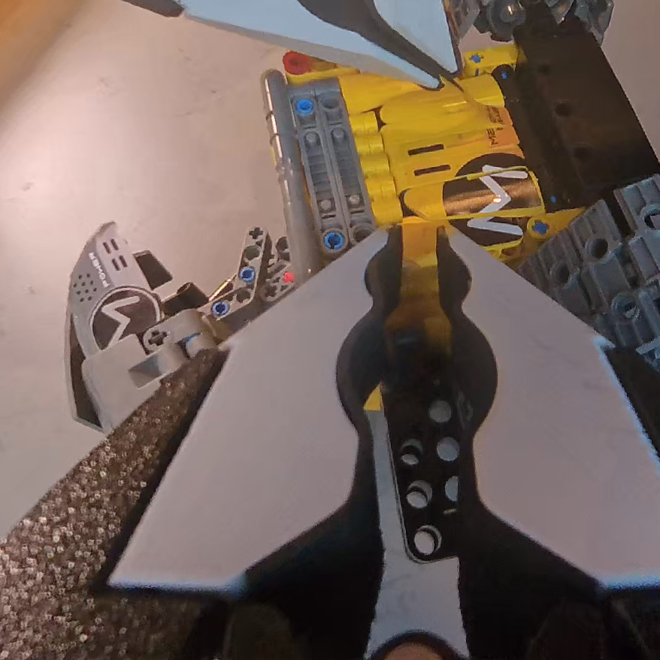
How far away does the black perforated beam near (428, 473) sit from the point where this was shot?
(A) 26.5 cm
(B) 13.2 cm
B
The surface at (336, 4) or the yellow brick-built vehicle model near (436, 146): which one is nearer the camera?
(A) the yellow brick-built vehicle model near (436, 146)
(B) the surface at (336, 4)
B
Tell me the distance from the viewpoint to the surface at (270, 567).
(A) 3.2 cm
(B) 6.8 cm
B
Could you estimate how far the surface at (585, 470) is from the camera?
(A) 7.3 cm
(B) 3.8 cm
A
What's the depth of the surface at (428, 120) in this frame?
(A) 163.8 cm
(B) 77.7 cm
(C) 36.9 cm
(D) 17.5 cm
D
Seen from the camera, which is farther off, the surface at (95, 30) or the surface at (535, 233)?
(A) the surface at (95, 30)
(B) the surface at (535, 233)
A
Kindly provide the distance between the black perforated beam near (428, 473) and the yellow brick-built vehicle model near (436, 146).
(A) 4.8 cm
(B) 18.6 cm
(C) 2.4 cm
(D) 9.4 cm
D
